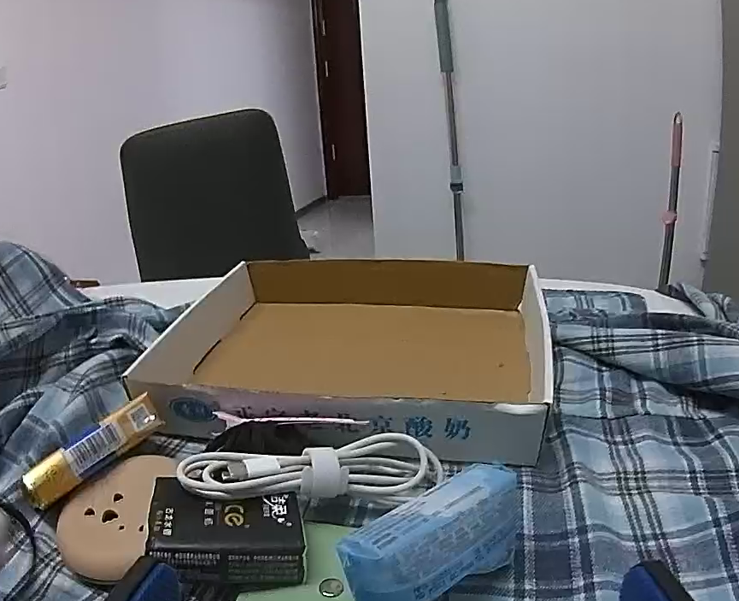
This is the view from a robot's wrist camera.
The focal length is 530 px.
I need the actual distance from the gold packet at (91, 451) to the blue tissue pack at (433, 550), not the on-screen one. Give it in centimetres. Around 18.4 cm
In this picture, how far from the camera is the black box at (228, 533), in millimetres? Around 183 mm
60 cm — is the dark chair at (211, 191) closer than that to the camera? No
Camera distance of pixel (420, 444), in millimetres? Around 236 mm
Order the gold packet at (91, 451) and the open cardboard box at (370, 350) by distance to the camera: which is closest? The gold packet
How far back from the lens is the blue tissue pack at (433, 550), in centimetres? Around 15.4 cm
